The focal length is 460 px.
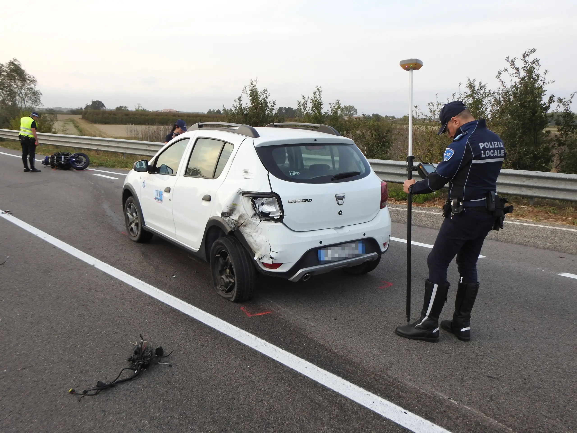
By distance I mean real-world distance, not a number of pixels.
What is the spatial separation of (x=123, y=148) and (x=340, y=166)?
14699mm

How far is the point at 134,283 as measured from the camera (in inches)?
199

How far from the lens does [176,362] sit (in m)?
3.45

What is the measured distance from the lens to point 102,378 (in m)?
3.24

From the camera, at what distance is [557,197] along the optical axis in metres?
8.37

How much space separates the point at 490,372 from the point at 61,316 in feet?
12.0

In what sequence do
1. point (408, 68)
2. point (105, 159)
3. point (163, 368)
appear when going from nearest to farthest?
1. point (163, 368)
2. point (408, 68)
3. point (105, 159)

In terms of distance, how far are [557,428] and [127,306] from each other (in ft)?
11.9

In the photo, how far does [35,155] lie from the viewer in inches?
636

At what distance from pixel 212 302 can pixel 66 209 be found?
5.73 m

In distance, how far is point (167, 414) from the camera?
9.30 ft

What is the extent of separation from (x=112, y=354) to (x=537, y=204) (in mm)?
8439

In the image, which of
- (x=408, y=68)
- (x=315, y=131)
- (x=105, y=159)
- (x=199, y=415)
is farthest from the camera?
(x=105, y=159)

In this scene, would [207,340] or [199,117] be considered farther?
[199,117]

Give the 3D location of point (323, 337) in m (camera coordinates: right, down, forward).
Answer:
(0.29, 1.01, 3.82)

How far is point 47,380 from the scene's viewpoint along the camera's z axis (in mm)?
3205

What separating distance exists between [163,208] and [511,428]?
4.22 m

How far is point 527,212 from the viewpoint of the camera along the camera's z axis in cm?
865

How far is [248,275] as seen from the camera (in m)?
4.35

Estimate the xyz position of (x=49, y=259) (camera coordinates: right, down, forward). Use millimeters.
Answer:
(-3068, 546, 5910)

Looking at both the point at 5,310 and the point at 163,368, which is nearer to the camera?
the point at 163,368

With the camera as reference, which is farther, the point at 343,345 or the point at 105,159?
the point at 105,159

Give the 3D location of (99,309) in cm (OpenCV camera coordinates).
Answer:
(-180, 89, 439)
